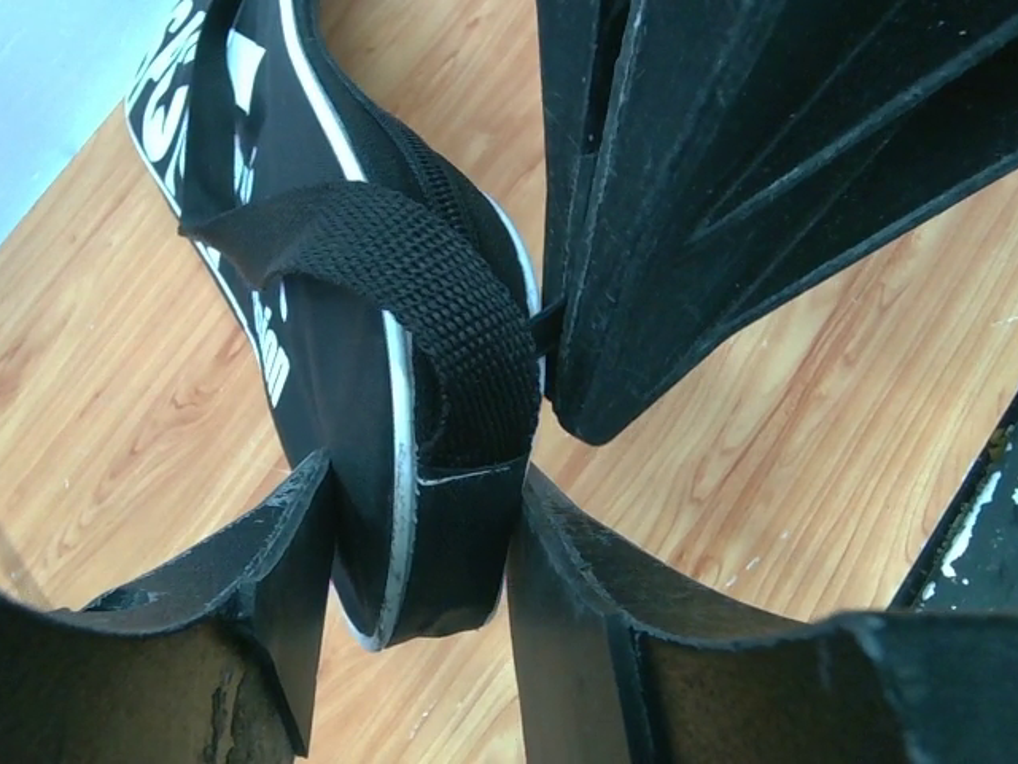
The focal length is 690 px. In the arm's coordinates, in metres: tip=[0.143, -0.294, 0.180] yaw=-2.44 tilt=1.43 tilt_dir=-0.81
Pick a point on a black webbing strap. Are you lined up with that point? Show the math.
Black webbing strap: at (425, 287)
Spot straight below the gripper: (421, 469)
Error right in the image ~ 0.027 m
Error up in the image ~ -0.001 m
Image right, in the arm's axes = (cos(yaw), sin(yaw)) = (cos(-2.44), sin(-2.44)) = (-0.764, -0.645)
Image up, in the arm's axes = (-sin(yaw), cos(yaw)) = (0.645, -0.764)
Move = error right * image right + error up * image up = 0.027 * (-0.764, -0.645) + (-0.001) * (0.645, -0.764) = (-0.021, -0.017) m
Target = tip + move = (0.143, -0.294) + (-0.021, -0.017) = (0.122, -0.311) m
Distance to move = sqrt((-0.021)**2 + (-0.017)**2) = 0.027 m
Lined up (within 0.02 m)? 0.027 >= 0.02, so no
